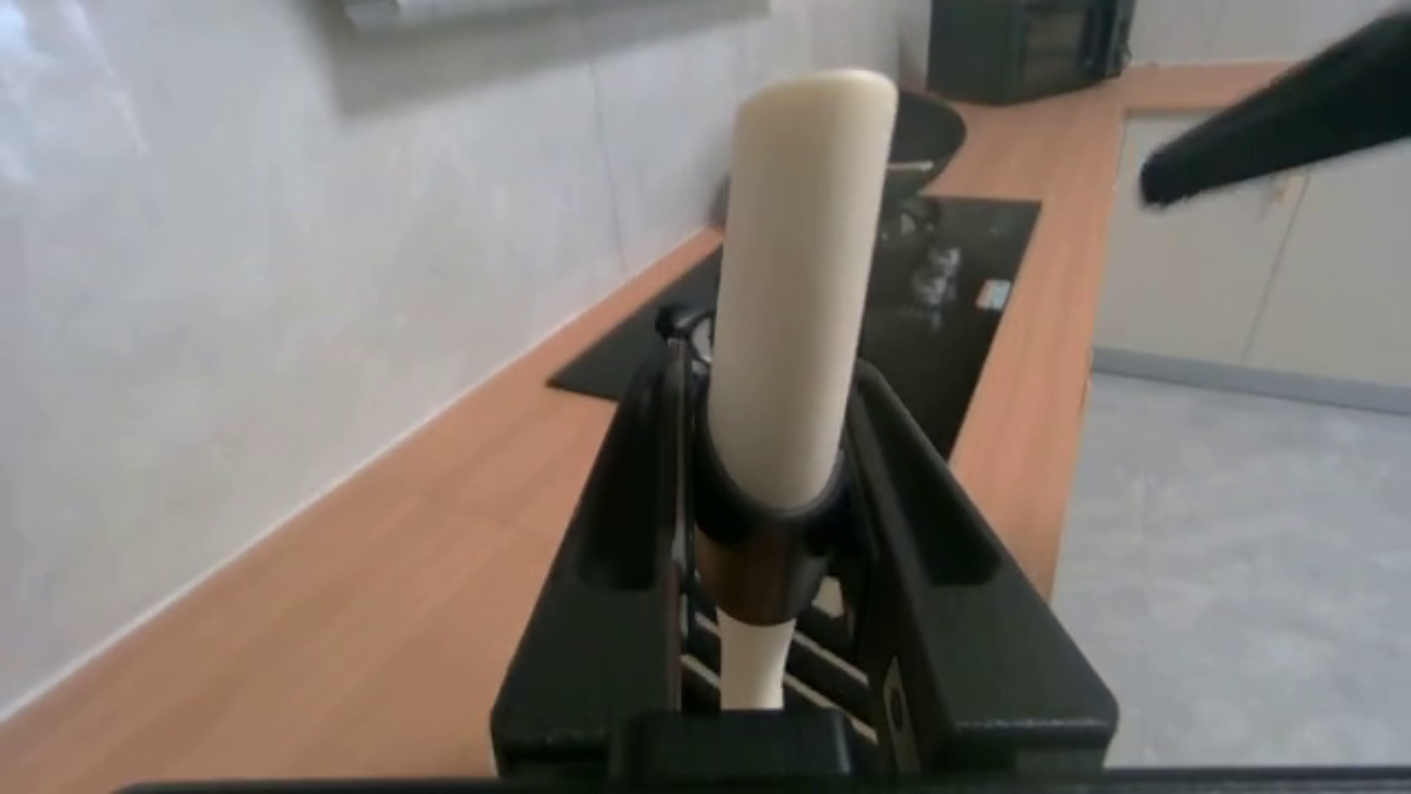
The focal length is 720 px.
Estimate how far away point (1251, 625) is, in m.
1.33
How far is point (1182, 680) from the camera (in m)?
1.25
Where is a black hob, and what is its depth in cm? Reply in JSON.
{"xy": [953, 243], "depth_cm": 94.5}
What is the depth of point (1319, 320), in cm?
150.3
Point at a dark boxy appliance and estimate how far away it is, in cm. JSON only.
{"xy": [1021, 51], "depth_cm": 138.9}
